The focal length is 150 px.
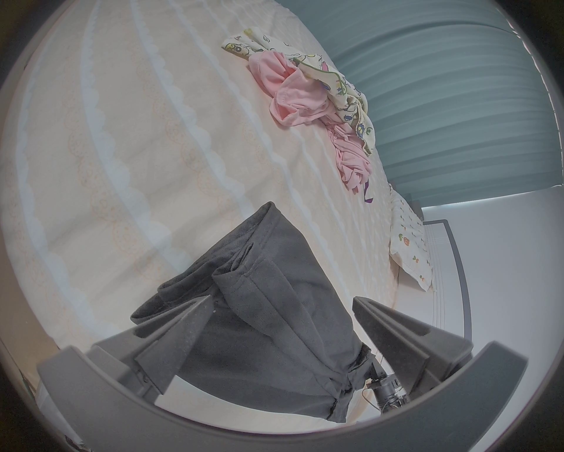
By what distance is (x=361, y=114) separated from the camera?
26.6 cm

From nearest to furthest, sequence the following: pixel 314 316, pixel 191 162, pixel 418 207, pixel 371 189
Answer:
1. pixel 191 162
2. pixel 314 316
3. pixel 371 189
4. pixel 418 207

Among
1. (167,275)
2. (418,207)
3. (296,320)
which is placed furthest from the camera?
(418,207)

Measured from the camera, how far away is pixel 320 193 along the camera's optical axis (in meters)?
0.250

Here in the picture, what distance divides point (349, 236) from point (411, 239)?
0.695 meters

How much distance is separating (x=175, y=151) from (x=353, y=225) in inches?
14.06

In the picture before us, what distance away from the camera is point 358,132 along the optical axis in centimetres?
29.5

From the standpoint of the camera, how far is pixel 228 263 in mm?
118

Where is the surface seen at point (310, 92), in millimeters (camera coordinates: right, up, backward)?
(48, 217, -196)

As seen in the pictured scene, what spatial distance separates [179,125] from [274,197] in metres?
0.124

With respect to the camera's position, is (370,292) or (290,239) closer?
(290,239)

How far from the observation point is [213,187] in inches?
5.06

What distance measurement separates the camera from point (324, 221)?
24.9 centimetres

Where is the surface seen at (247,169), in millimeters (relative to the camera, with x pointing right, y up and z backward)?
(-36, 61, -155)

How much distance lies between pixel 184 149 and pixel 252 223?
92 mm

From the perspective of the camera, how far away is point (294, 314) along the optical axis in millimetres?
146

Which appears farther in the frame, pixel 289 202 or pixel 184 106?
pixel 289 202

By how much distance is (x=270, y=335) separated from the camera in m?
0.129

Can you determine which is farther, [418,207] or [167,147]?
[418,207]

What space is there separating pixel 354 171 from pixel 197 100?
12.43 inches

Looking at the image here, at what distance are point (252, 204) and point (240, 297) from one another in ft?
0.297

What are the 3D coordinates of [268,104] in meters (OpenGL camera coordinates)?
(-0.019, 0.179, -0.188)

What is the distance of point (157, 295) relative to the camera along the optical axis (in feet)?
0.267
